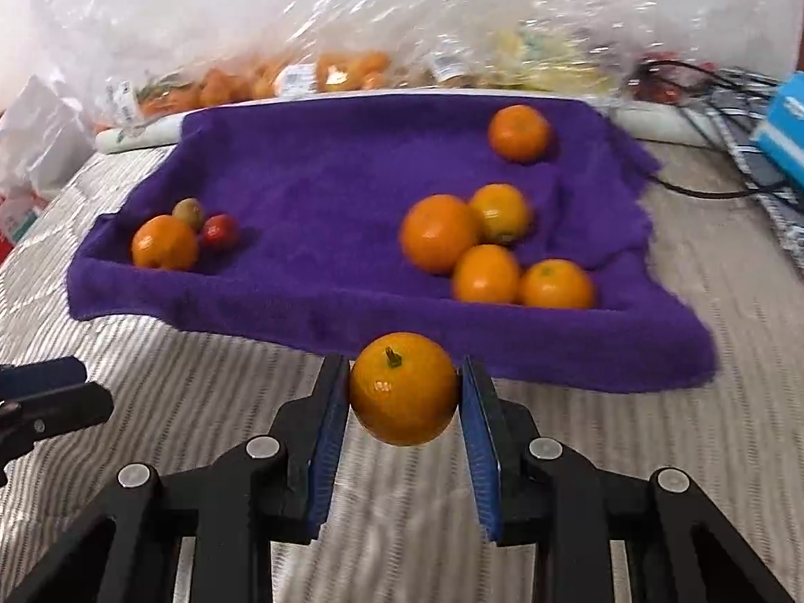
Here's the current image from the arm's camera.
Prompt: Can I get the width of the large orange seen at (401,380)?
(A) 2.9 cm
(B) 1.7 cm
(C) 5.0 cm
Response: (A)

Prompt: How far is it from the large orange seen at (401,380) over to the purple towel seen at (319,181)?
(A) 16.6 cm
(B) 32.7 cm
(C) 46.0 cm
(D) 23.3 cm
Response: (D)

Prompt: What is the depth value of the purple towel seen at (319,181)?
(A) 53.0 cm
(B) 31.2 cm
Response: (B)

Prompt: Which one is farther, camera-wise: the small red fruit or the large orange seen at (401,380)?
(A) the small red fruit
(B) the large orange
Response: (A)

